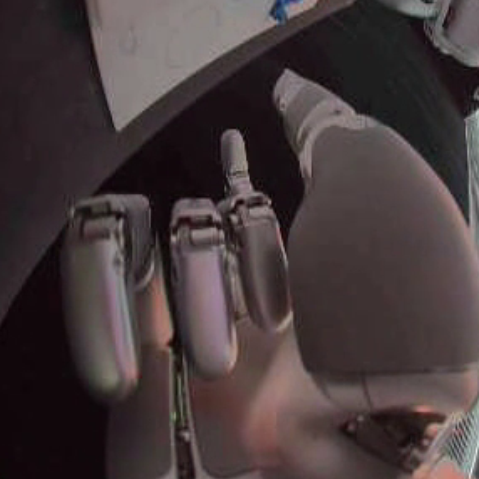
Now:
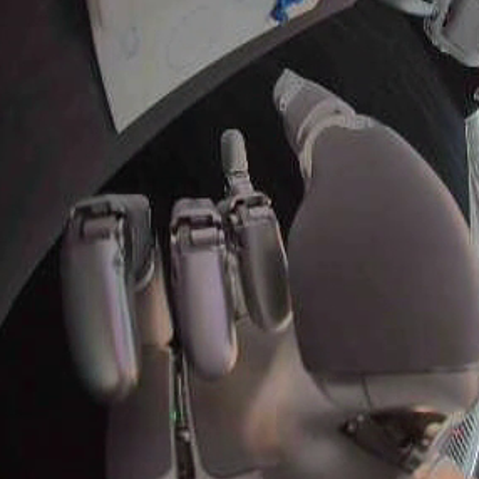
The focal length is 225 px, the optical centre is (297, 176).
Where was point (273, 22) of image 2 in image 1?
[273, 21]
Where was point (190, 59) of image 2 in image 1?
[189, 58]
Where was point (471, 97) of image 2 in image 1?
[471, 98]
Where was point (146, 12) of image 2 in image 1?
[145, 11]
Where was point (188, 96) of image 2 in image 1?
[187, 95]
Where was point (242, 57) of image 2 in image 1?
[241, 57]
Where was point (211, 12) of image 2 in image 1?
[211, 11]
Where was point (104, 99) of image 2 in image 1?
[103, 98]
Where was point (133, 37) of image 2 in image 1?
[132, 36]
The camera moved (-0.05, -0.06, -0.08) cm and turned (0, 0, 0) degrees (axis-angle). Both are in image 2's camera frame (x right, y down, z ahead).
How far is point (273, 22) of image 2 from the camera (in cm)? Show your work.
Match in image 1: (273, 21)
Lens distortion: too large to triangulate
Estimated depth: about 31.1 cm
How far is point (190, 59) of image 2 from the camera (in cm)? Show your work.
Match in image 1: (189, 58)
Lens distortion: too large to triangulate
Estimated depth: about 20.3 cm
